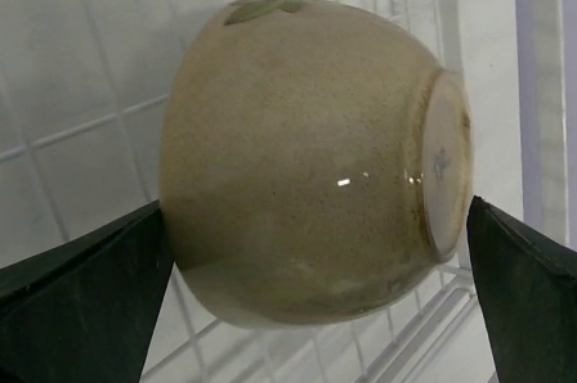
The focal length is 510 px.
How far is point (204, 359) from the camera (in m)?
0.24
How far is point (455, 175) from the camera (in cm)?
14.5
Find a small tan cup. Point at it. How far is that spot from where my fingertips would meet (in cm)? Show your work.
Where the fingertips would meet: at (320, 212), depth ≈ 14.9 cm
Small tan cup: at (316, 158), depth ≈ 11.7 cm
Ahead = object depth − fingertip depth = 11.7 − 14.9 = -3.2 cm
Right of the fingertips ≈ 0.0 cm
Down from the fingertips ≈ -1.6 cm
Straight-line distance = √(ahead² + right² + down²) = √((-3.2)² + 0.0² + (-1.6)²) = 3.6 cm
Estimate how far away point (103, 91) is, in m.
0.19
